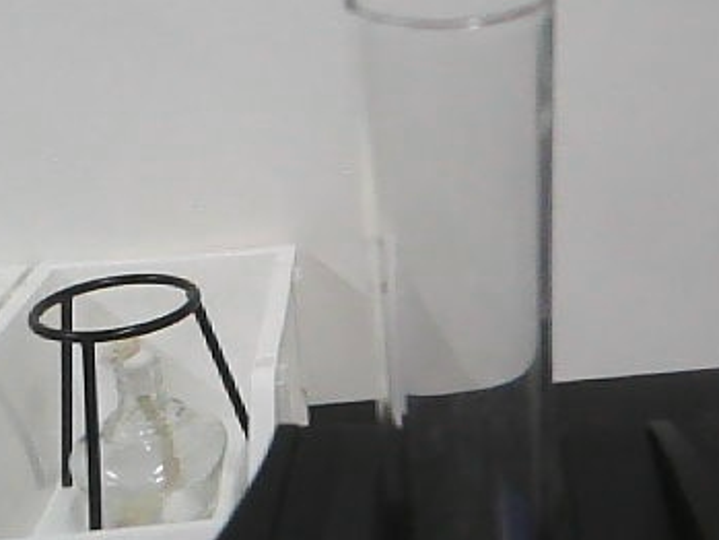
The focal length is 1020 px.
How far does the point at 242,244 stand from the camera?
64.8cm

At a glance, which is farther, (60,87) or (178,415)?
(60,87)

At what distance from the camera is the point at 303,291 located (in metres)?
0.658

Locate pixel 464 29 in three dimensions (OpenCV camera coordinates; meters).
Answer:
(0.010, -0.022, 0.093)

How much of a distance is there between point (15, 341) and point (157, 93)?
163 millimetres

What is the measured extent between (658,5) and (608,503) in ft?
1.835

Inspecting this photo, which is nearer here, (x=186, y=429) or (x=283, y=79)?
(x=186, y=429)

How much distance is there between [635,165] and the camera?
0.633m

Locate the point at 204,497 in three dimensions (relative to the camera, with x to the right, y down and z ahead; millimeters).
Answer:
(-80, 120, 552)

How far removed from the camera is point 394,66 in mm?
96

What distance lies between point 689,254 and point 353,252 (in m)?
0.222

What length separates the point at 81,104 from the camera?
2.021ft

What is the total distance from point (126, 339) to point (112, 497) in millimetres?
83

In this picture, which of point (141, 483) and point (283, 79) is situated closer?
point (141, 483)

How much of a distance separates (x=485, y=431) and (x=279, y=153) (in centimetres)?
53.5

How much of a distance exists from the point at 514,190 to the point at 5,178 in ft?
1.902

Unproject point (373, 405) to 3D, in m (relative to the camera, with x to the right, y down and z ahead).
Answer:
(0.010, 0.089, 0.675)

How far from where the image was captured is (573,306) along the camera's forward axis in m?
0.665

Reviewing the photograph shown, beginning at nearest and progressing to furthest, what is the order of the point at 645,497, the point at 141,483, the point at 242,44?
the point at 645,497 < the point at 141,483 < the point at 242,44

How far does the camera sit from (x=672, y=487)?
0.310 feet

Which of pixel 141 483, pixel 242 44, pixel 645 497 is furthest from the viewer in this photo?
pixel 242 44

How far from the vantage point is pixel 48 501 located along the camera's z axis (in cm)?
58.6

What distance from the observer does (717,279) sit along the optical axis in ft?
2.166
